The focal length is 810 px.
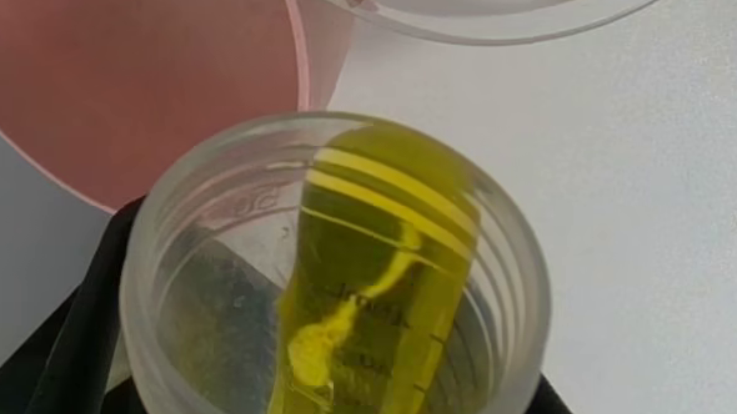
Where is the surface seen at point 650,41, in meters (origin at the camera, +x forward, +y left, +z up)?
(0.225, -0.070, 0.042)

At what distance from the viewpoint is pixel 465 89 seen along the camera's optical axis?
0.861ft

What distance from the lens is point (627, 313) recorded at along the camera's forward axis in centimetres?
28.9

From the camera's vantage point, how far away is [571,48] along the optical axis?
0.237 metres

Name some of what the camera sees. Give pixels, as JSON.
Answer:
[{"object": "tube", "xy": [337, 304]}]

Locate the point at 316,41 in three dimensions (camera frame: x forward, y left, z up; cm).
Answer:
(17.4, 1.2, 3.5)

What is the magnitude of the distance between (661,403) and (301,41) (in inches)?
8.25

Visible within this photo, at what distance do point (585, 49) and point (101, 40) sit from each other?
0.152 meters

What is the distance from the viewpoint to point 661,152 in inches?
9.64

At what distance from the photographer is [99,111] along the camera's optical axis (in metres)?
0.262

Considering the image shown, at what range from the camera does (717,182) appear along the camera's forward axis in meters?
0.243

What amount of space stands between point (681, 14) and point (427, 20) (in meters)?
0.069

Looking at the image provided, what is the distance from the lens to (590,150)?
25.4 cm

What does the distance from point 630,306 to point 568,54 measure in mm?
94

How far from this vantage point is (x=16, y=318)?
0.631 m
